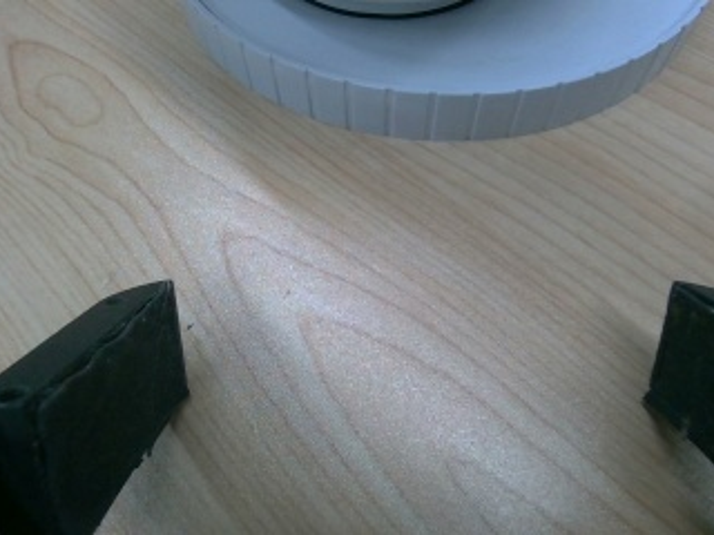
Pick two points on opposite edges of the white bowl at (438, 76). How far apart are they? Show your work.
Real size ~ 11.5 cm
Edge pixels: (226, 70), (659, 70)
Apparent size = 659 - 226 = 433 px
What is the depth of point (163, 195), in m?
0.116
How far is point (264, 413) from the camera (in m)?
0.092
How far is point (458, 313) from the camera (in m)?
0.101
